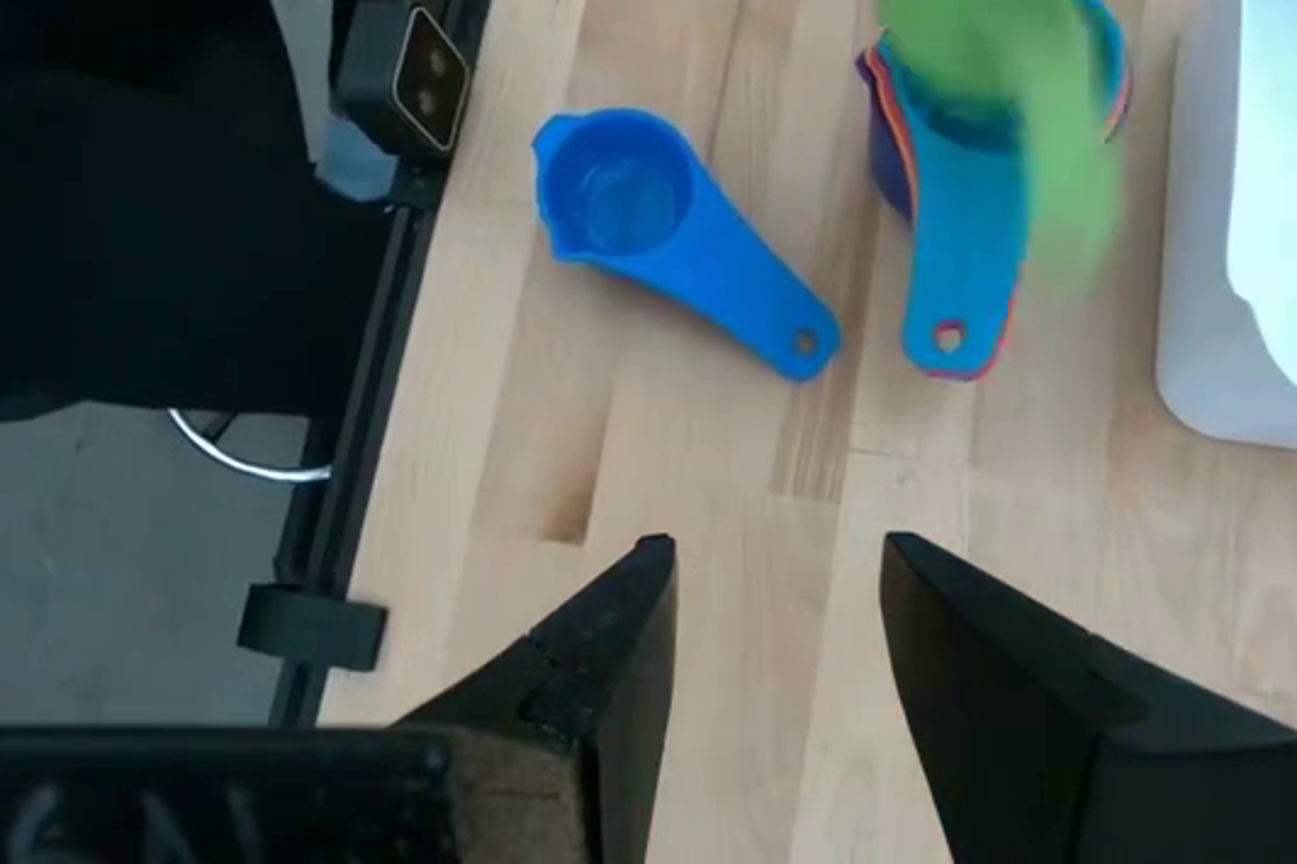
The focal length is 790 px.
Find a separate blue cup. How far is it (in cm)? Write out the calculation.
Location: (638, 215)
Endpoints: (534, 150), (810, 293)
Size in pixels = √((810 - 534)² + (293 - 150)²) = 311 px
Actual size ≈ 11.9 cm
Depth = focal length · actual size / size in pixels = 790 · 11.9 / 311 = 30.2 cm
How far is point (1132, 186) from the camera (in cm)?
30.5
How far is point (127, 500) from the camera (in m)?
1.208
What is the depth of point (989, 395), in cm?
29.7
